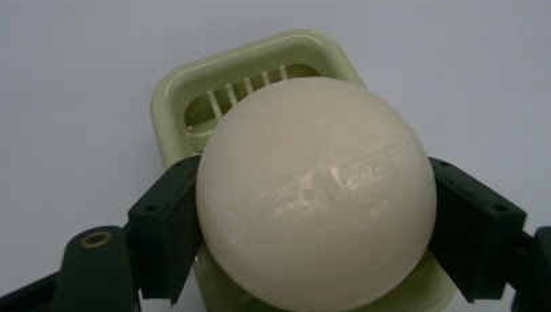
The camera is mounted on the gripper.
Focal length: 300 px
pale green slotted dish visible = Yes
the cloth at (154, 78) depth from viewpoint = Cloth not found
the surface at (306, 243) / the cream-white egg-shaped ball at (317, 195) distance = 1.0 cm
